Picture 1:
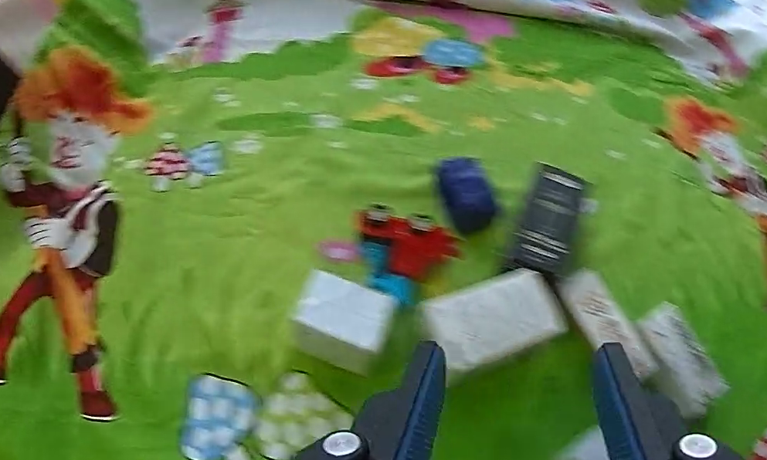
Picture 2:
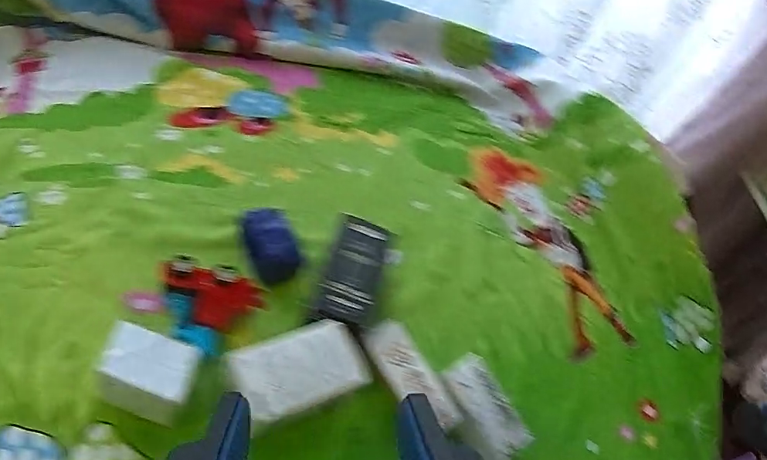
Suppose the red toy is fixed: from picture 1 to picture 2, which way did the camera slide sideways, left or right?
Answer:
right
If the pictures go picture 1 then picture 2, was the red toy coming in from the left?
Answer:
no
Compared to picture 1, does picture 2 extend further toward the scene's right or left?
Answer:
right
